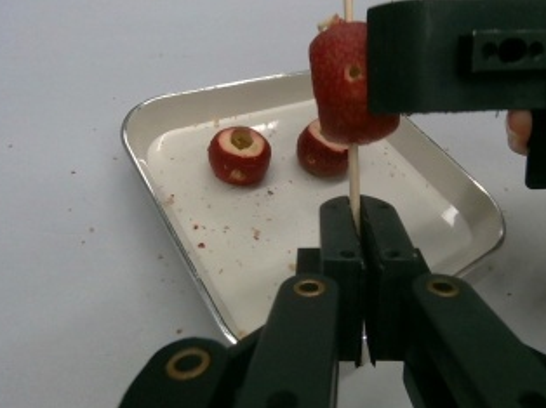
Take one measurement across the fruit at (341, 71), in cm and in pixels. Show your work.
True size ≈ 2.9 cm
Edge pixels: (326, 28), (367, 142)
Size in the image = √((367 - 326)² + (142 - 28)²) = 121 px
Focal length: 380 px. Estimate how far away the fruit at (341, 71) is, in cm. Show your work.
Depth = focal length × true size / size in the image = 380 × 2.9 / 121 = 9.1 cm
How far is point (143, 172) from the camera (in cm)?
15.7
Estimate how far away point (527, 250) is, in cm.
20.4
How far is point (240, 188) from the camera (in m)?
0.182
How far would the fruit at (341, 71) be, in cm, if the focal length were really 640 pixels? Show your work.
Depth = focal length × true size / size in the image = 640 × 2.9 / 121 = 15.3 cm
